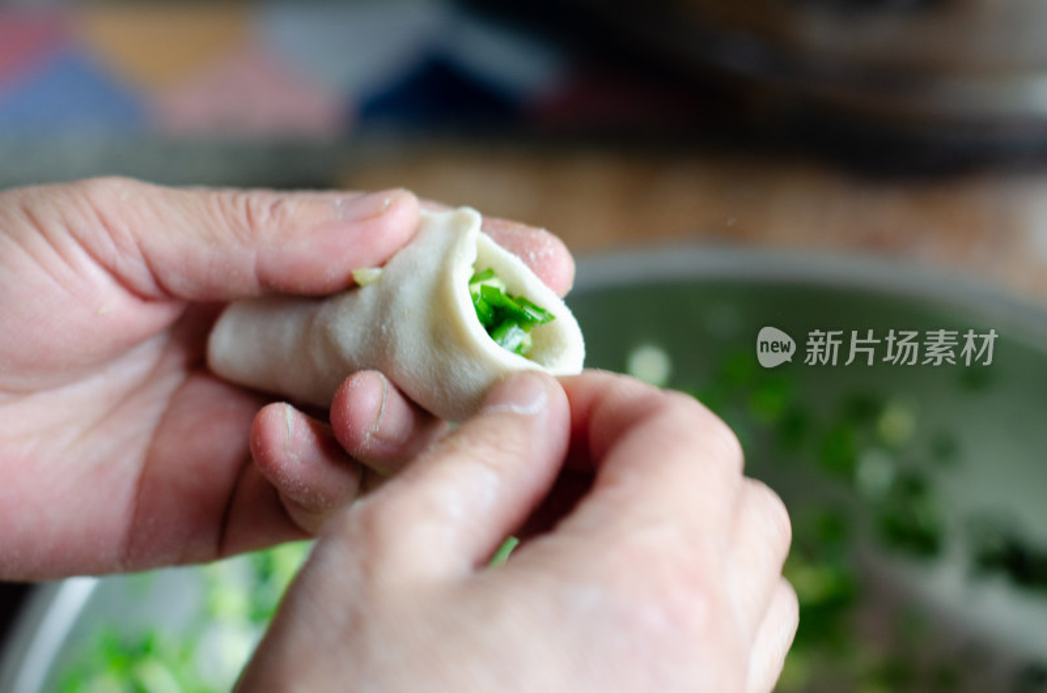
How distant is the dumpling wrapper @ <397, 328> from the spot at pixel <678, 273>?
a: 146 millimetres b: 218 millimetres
a
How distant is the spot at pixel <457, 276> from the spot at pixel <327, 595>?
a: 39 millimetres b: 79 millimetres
b
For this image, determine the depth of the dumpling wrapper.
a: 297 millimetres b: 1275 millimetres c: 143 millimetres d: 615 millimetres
a
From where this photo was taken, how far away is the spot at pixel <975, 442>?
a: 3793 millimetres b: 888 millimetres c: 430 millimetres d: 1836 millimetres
c
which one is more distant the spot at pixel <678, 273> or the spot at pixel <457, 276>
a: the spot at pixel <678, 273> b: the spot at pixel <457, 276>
a
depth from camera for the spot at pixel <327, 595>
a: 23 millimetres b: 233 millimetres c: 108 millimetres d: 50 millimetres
b
